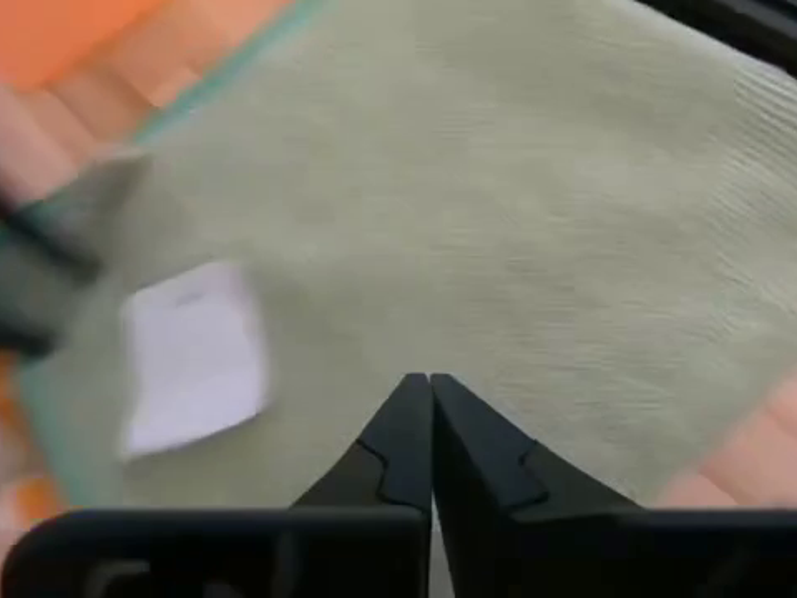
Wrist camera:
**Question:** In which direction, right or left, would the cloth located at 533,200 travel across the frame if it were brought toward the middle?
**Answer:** left

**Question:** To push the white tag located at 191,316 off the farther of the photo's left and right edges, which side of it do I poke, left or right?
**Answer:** left

